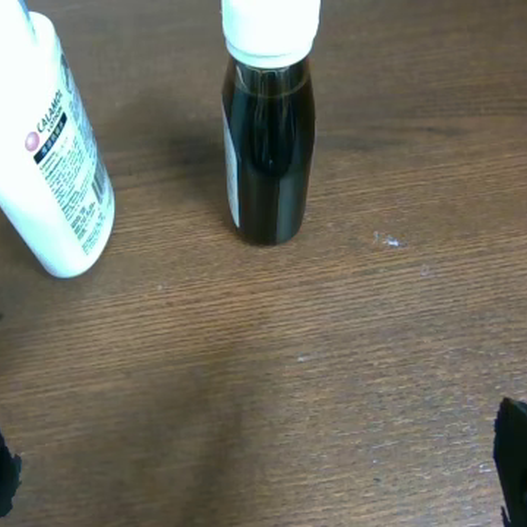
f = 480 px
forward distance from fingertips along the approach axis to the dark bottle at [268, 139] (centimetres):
10.2
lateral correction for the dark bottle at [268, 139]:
right
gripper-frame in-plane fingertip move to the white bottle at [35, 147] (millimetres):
left 64, up 41
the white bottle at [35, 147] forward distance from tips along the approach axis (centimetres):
8.6
